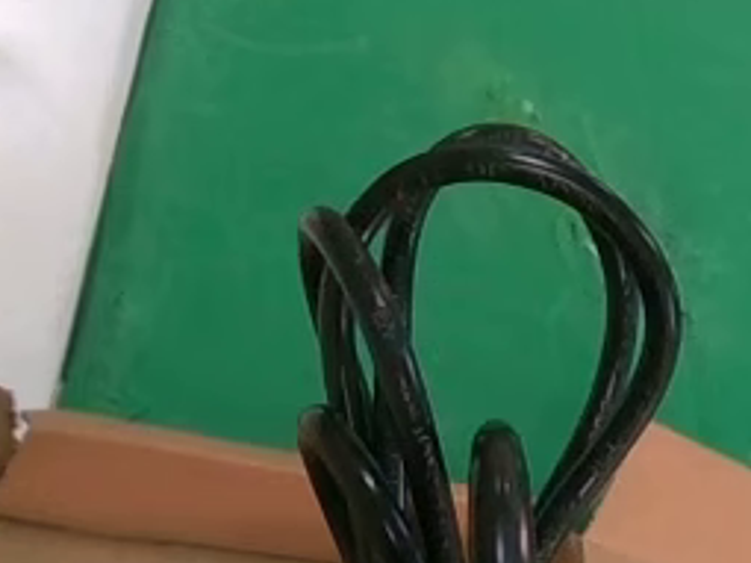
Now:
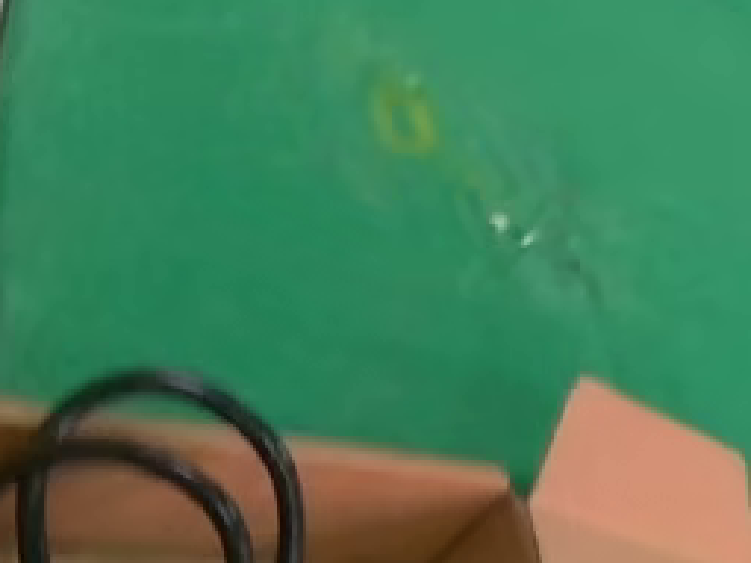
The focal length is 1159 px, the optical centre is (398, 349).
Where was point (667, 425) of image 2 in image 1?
[735, 469]
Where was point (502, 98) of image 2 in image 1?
[617, 126]
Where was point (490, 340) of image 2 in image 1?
[576, 369]
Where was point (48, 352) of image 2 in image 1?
[157, 362]
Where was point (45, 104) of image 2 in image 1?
[175, 126]
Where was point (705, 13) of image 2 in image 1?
out of view
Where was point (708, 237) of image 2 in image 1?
out of view
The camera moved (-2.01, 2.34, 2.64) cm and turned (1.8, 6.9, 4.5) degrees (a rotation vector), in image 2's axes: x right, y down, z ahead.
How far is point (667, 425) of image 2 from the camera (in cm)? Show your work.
In image 1: (735, 469)
Lens distortion: small
With the camera's turn undone = (735, 469) rotated by (-1.8, -6.9, -4.5) degrees = (599, 481)
Disparity in x = 599 - 667 = -68 px
Pixels from centre = 599 - 398 = 201 px
Depth = (focal length × move right - pixels from centre × move ahead) / disparity = (1159 × (-2.01) - 201 × 2.64) / (-68) = (-2329.59 - 530.64) / (-68) = -2860.23 / (-68) = 42.1 cm
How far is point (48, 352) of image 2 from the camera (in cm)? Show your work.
In image 1: (157, 362)
Lens distortion: small
With the camera's turn undone = (157, 362) rotated by (-1.8, -6.9, -4.5) degrees = (10, 425)
Disparity in y = 425 - 352 = 73 px
Pixels from centre = 425 - 349 = 76 px
Depth = (focal length × move down - pixels from centre × move ahead) / disparity = (1159 × 2.34 - 76 × 2.64) / 73 = (2712.06 - 200.64) / 73 = 2511.42 / 73 = 34.4 cm
